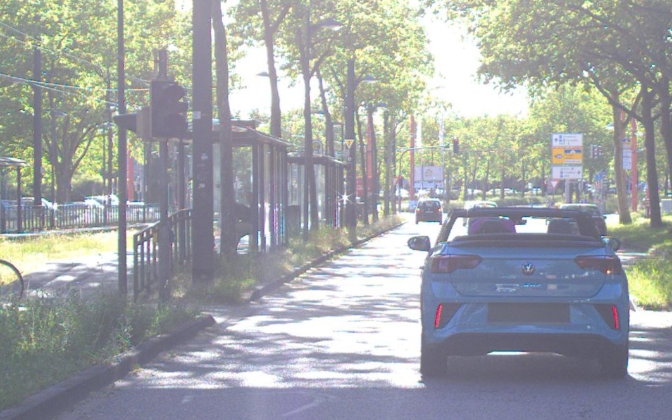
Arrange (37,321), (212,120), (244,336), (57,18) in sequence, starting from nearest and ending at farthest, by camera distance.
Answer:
(37,321), (244,336), (212,120), (57,18)

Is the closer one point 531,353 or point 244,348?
point 531,353

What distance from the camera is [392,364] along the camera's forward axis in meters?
19.8

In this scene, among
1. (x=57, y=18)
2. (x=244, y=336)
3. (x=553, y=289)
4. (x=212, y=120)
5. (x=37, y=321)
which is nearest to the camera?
(x=553, y=289)

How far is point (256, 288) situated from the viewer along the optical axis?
3106cm

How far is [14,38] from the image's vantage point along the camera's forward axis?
74.3m

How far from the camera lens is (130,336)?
19.9m

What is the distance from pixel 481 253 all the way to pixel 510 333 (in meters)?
0.69

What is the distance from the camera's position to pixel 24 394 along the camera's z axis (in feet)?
47.4

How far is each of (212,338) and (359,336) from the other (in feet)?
5.37

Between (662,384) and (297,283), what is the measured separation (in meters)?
18.8

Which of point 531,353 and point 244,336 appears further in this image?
point 244,336

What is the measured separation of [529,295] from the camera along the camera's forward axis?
1733cm

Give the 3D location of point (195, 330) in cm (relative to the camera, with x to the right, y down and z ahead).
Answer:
(-145, 124, 2240)

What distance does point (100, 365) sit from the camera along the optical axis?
56.8 feet

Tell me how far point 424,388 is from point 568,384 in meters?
1.20

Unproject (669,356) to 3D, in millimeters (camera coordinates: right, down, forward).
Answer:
(3282, 1431, 21200)

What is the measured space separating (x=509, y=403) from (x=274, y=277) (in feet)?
62.0

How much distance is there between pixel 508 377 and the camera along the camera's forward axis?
1824 cm

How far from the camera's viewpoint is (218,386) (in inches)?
684

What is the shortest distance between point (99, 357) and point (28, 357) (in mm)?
569

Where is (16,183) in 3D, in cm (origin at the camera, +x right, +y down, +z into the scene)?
(-1050, -88, 7164)

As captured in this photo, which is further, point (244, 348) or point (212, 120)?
point (212, 120)
